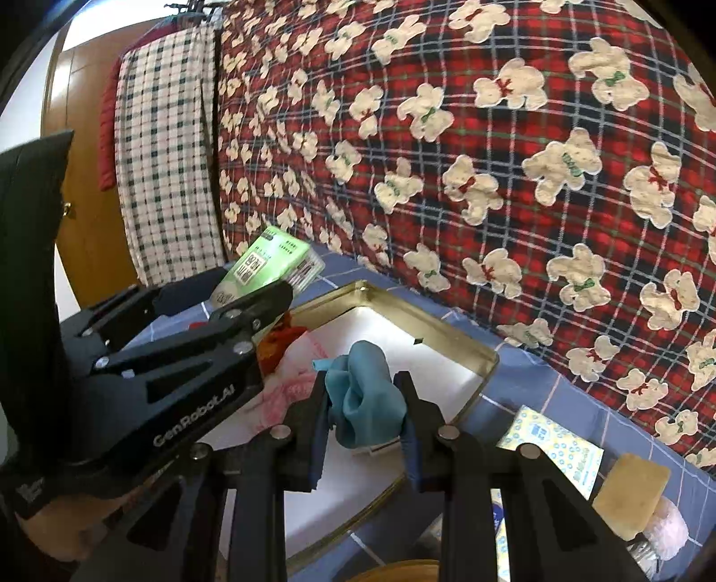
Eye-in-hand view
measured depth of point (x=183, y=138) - 0.636 m.
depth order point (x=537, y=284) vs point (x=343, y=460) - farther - Point (x=537, y=284).
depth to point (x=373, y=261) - 0.456 m.
